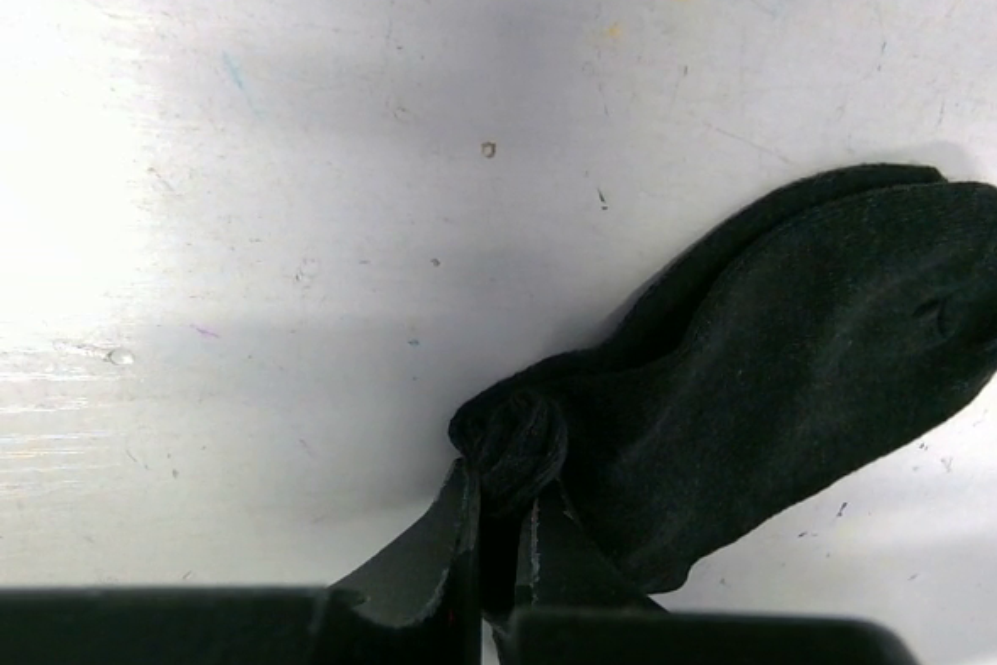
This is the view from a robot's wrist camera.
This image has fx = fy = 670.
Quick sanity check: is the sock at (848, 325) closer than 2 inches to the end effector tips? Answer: no
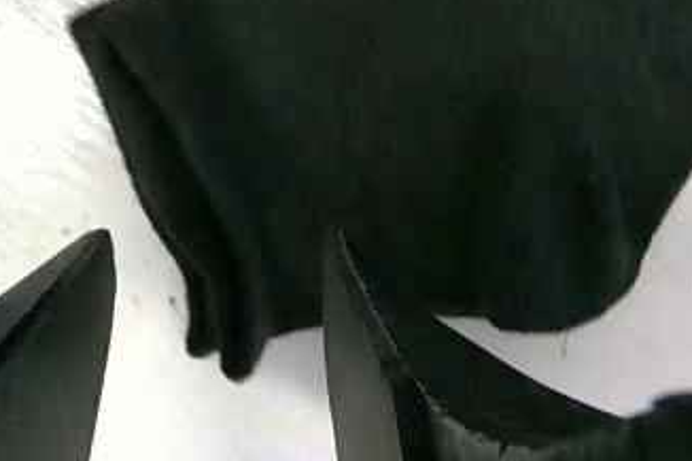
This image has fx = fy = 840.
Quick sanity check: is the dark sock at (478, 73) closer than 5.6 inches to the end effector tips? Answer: yes
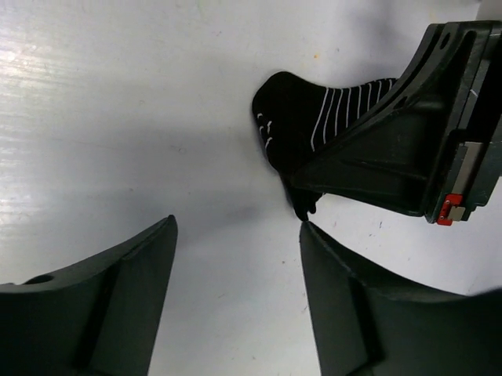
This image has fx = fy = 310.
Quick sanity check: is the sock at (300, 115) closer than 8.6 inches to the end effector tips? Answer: yes
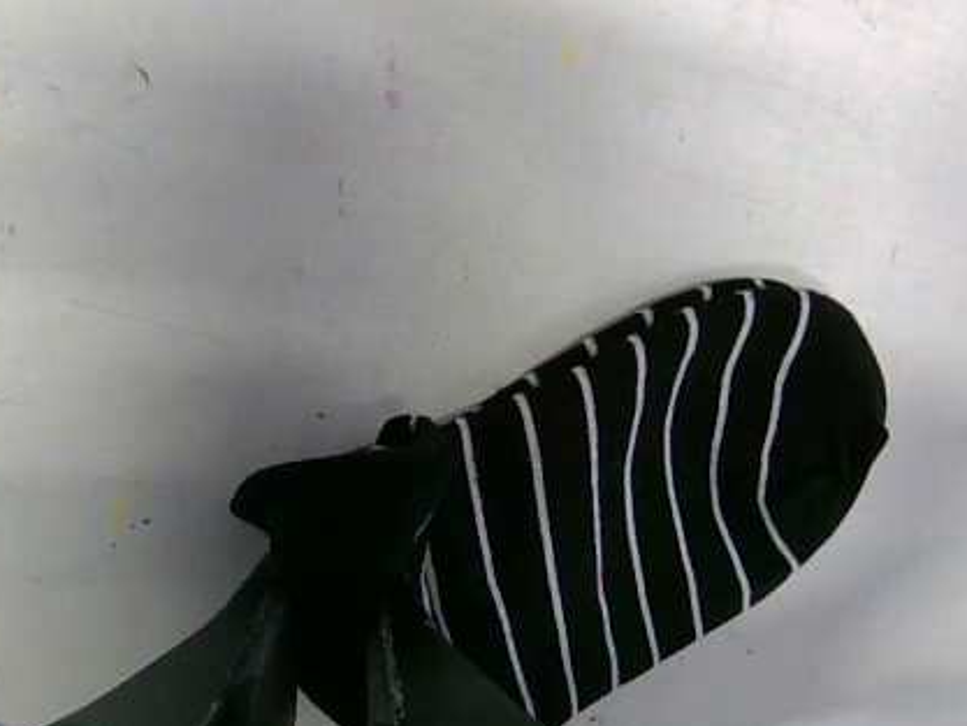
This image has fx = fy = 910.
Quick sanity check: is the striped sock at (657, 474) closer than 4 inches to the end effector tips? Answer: yes
